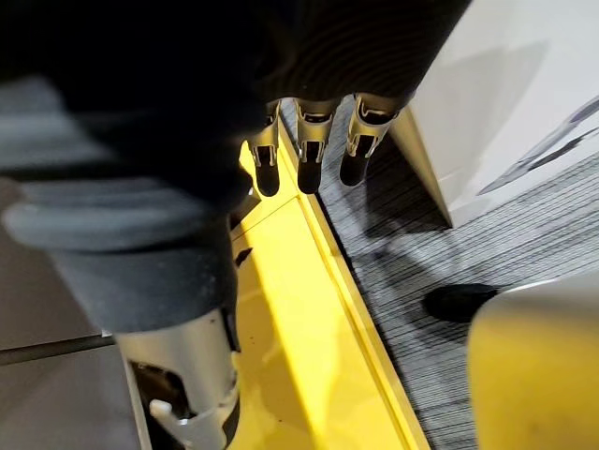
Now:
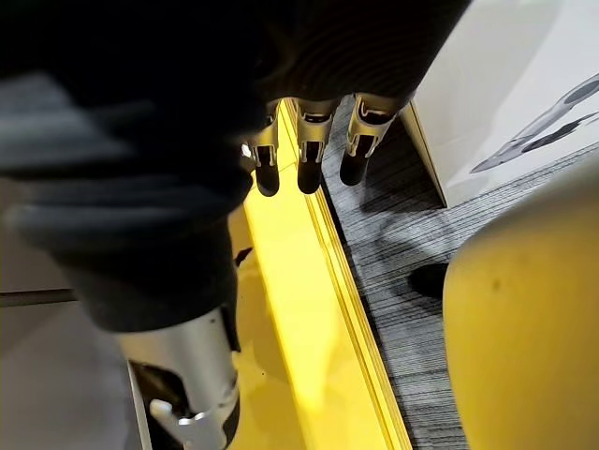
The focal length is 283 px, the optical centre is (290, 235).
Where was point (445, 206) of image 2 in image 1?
[450, 226]
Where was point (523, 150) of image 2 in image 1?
[529, 168]
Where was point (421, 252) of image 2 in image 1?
[432, 275]
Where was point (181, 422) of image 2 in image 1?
on the gripper
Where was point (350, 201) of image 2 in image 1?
[353, 227]
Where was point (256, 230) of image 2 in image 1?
[263, 266]
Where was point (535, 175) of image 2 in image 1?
[540, 189]
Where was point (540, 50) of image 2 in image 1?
[549, 78]
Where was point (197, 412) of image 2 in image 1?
on the gripper
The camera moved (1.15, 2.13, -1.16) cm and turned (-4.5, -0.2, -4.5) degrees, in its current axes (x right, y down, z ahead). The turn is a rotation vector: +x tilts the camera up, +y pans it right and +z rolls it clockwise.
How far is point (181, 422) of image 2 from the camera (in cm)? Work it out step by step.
Match in image 1: it moves with the camera, so can't triangulate
Depth by eye ≈ 7.1 cm
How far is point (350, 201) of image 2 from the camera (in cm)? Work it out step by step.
Match in image 1: (353, 227)
Lens distortion: small
Without the rotation = (353, 227) rotated by (4.5, 0.2, 4.5) degrees = (356, 210)
Parallax in y = 210 - 201 = 9 px, too small to triangulate
Depth by eye ≈ 64.6 cm
